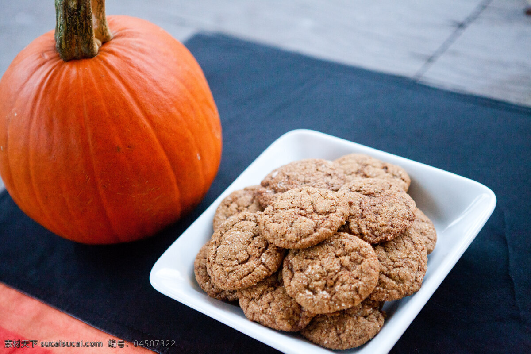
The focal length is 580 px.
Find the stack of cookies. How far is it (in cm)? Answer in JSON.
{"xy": [319, 247], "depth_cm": 39.0}
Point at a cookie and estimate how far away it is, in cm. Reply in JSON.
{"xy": [332, 274], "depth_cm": 37.7}
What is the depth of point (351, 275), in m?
0.37
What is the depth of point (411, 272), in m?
0.39
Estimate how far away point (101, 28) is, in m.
0.46
